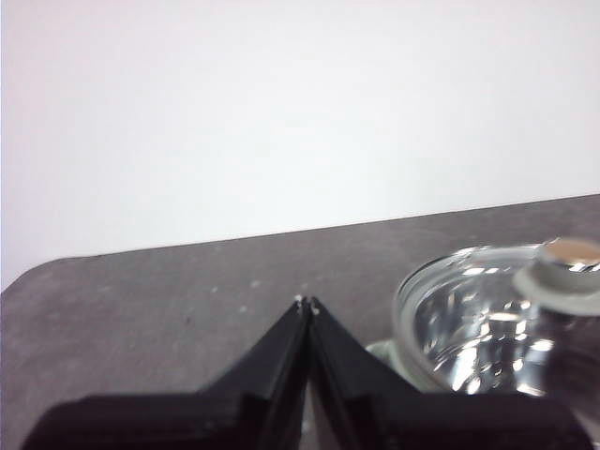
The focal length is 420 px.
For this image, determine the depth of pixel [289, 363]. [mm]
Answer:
I'd say 91 millimetres.
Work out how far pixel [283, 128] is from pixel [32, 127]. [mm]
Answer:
Roughly 422 millimetres in a straight line.
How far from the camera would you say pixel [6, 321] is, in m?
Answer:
Close to 0.637 metres.
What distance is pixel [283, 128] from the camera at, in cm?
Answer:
It's 79.0 centimetres away.
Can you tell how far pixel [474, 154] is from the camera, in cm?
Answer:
Approximately 86.5 centimetres.
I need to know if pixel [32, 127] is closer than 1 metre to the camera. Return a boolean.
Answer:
true
